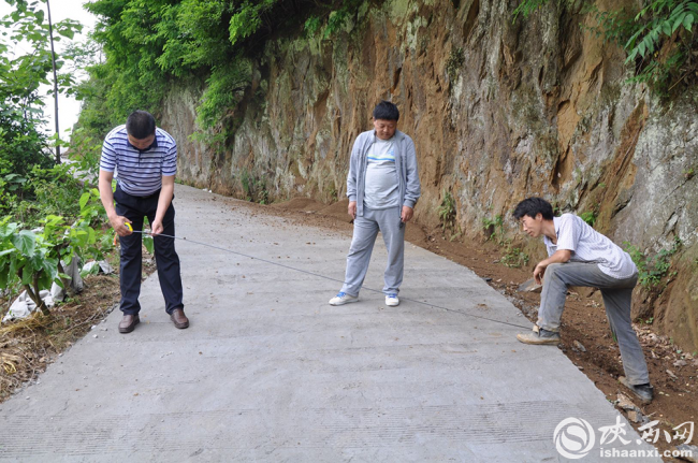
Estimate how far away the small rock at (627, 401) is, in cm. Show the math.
Edges: (616, 394), (637, 409)
Actual span ≈ 16.6 cm
Apparent span = √((637 − 616)² + (409 − 394)²) = 26 px
Focal length ≈ 540 px
Distance = focal length × actual span ÷ apparent span = 540 × 16.6 ÷ 26 = 344.8 cm
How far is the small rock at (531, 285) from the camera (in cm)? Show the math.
Edges: (518, 286), (541, 288)
Actual span ≈ 26.6 cm
Apparent span = √((541 − 518)² + (288 − 286)²) = 23 px
Distance = focal length × actual span ÷ apparent span = 540 × 26.6 ÷ 23 = 624.5 cm
